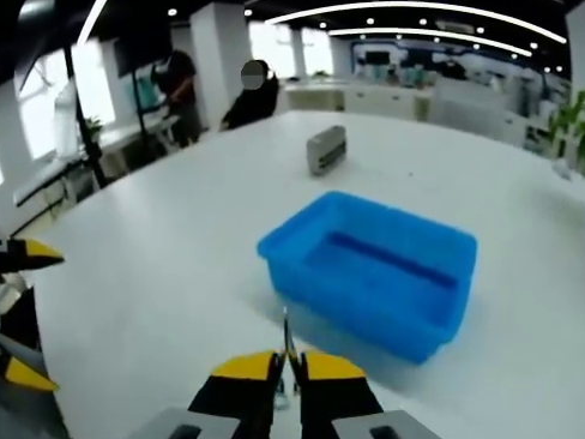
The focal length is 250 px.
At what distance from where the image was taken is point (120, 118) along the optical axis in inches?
132.56

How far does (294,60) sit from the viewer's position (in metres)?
5.067

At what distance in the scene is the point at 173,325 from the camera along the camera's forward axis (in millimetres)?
208

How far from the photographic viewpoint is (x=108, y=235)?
358 millimetres

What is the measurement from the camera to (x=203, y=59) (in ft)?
11.004

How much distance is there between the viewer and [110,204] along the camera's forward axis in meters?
0.473

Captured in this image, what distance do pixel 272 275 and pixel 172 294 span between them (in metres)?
0.117

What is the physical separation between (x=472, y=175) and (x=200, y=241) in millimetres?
522

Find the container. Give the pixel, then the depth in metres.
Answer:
(373,269), 0.247 metres

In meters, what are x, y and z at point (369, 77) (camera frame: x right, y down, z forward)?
(1.631, -2.984, 4.565)

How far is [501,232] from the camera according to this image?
0.891ft

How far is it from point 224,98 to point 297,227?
403.4 centimetres

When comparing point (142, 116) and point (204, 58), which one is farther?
point (204, 58)

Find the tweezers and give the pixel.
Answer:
(289, 343)

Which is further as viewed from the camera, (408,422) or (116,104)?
(116,104)

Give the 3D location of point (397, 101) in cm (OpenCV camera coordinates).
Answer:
(105.8, -119.1, 220.9)

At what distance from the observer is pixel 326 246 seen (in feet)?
0.930

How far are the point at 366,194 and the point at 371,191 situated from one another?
0.054ft

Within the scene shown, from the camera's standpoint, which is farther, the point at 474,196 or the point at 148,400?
the point at 474,196
